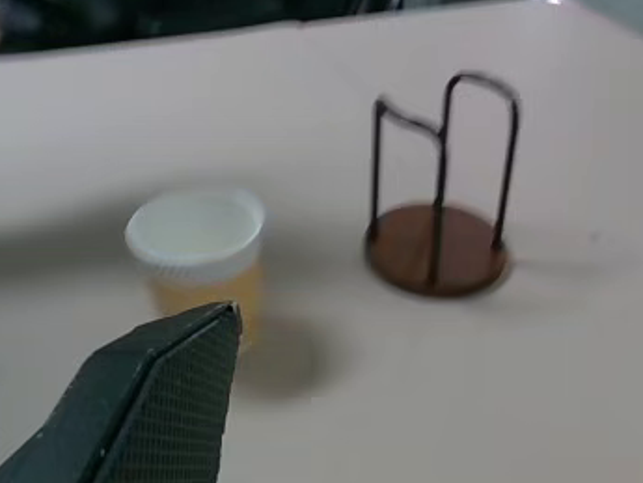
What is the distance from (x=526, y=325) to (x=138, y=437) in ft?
1.376

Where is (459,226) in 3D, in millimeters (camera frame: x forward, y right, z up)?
(539, 103, 11)

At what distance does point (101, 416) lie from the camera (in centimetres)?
7.1

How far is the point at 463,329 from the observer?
46.0cm

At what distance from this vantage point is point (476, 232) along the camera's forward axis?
53.2 cm

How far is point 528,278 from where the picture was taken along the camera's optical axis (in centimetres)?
49.9

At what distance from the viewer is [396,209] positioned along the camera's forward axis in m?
0.557

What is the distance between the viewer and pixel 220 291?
1.352ft

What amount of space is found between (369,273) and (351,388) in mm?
105

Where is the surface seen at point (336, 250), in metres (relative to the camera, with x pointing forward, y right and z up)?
(0.525, 0.012, -0.007)

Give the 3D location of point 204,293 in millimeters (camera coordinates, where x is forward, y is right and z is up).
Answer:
(409, -62, -28)

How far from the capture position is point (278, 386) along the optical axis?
0.425 metres

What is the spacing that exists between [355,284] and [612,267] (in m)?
0.186

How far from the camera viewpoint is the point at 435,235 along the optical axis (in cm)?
50.4

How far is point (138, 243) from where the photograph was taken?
1.339 feet

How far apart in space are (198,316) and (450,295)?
402mm

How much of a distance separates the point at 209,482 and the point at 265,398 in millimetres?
332
